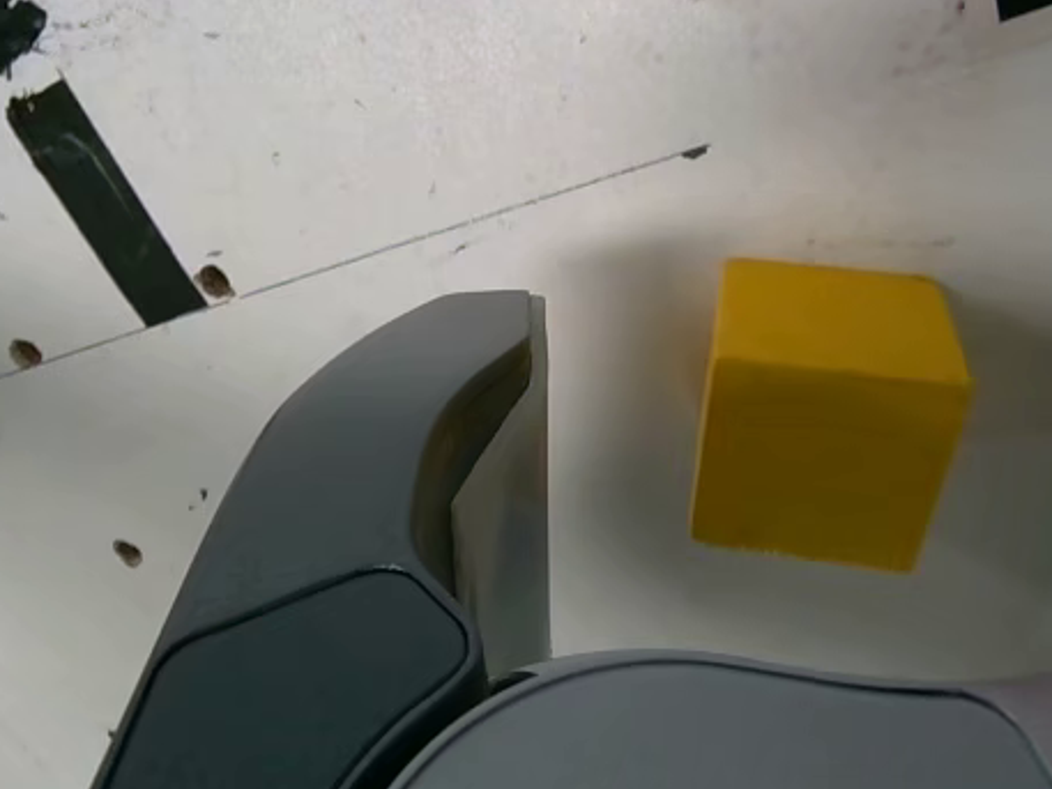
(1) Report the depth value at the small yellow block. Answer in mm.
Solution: 135 millimetres
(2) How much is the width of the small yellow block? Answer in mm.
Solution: 38 millimetres
